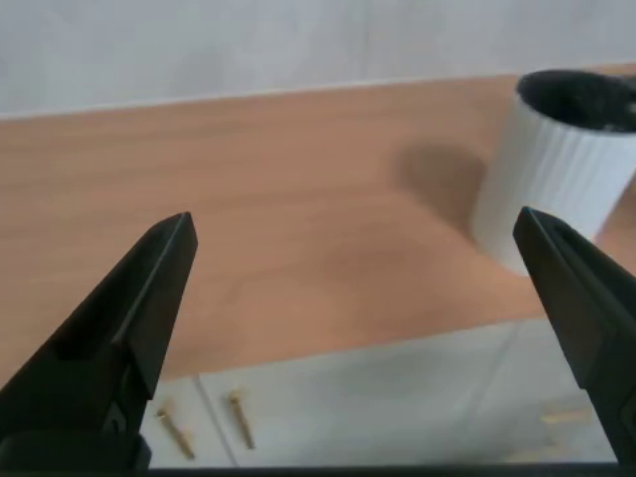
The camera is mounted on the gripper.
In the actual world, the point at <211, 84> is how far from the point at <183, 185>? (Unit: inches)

approx. 12.0in

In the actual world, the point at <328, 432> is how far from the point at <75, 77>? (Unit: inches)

approx. 30.8in

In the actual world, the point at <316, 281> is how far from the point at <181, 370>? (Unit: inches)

approx. 7.2in

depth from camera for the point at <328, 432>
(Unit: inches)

approx. 28.0in

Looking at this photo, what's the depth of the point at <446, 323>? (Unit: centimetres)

approx. 49.0cm

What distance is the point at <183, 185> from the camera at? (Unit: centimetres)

approx. 66.5cm

